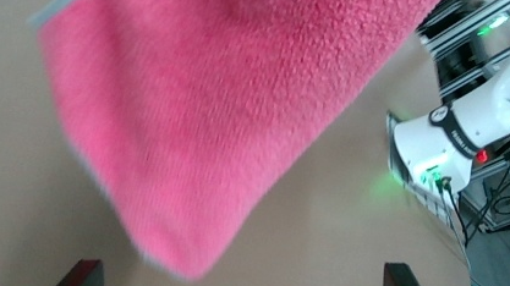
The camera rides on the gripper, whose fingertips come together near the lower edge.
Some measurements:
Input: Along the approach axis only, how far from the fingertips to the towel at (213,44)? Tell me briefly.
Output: About 5.3 centimeters along the axis.
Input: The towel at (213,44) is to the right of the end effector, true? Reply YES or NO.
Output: NO
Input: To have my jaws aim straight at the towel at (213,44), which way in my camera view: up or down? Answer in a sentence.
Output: The gripper should go up.
